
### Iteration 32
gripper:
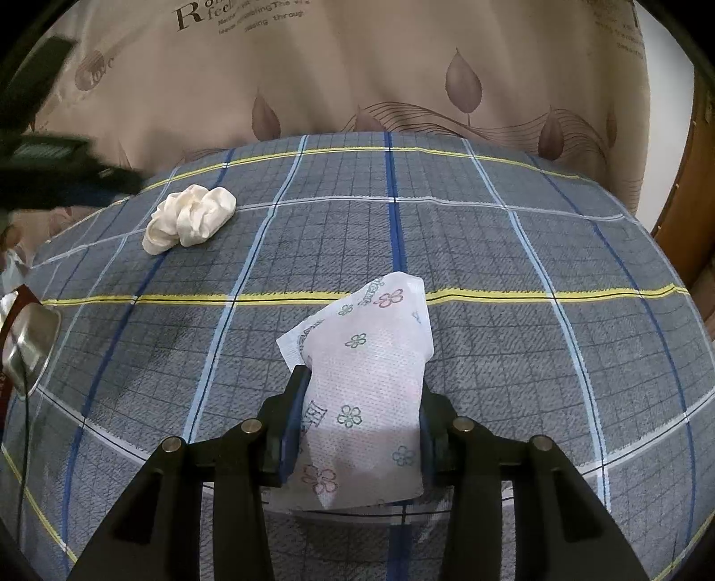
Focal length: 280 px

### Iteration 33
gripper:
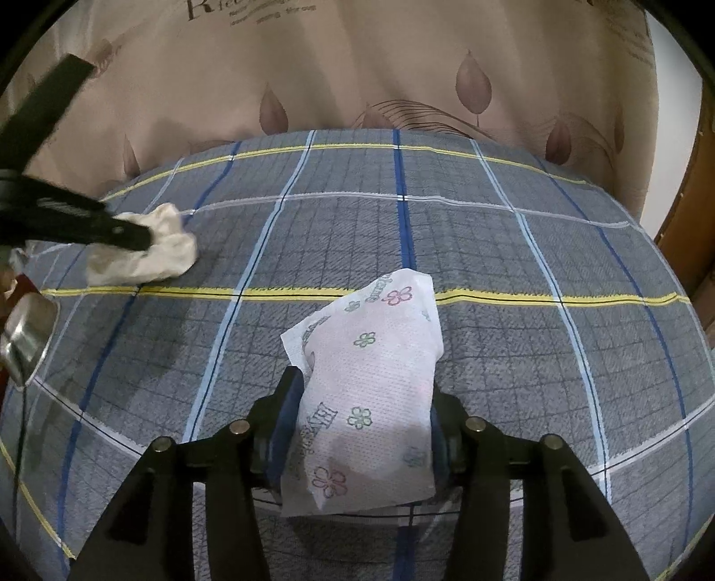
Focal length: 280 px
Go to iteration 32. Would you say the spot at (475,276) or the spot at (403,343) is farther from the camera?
the spot at (475,276)
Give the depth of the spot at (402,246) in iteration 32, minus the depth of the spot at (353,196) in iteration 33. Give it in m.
-0.037 meters

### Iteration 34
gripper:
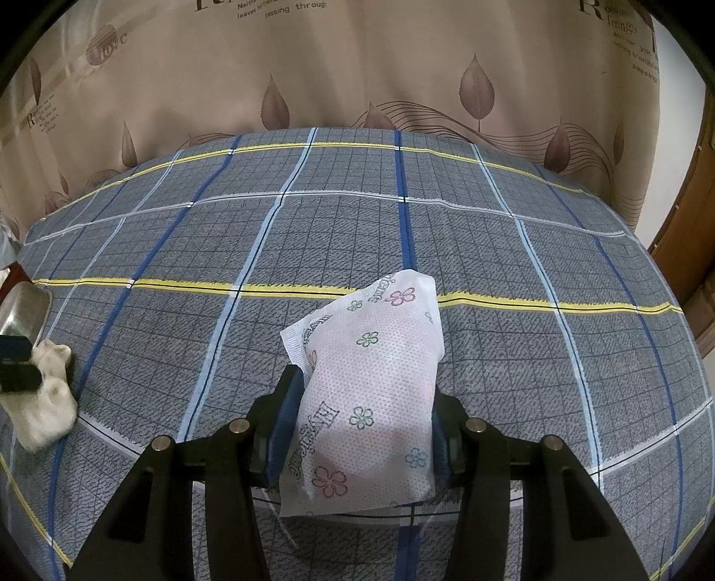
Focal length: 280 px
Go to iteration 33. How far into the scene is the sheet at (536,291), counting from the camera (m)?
~0.149 meters
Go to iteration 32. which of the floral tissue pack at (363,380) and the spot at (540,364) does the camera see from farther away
the spot at (540,364)
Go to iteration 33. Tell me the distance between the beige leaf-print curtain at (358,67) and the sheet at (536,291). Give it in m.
~0.310 meters
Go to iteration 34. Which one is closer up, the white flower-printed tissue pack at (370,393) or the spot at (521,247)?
the white flower-printed tissue pack at (370,393)
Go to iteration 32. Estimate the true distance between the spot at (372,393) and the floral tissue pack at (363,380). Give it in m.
~0.006 meters
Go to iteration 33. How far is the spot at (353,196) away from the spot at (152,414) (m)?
~0.212 meters
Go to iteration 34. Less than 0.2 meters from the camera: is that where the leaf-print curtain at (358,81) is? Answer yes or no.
no
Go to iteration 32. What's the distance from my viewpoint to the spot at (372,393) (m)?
~0.090 meters
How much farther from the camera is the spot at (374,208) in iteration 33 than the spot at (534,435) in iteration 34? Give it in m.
0.107 meters
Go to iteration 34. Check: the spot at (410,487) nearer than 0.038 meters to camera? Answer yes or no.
no
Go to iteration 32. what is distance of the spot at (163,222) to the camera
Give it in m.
~0.185 meters
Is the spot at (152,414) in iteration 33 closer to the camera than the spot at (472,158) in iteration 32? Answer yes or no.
yes
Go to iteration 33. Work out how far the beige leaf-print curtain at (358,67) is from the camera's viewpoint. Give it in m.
~0.240 meters
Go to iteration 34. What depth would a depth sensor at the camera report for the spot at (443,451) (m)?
~0.069 meters
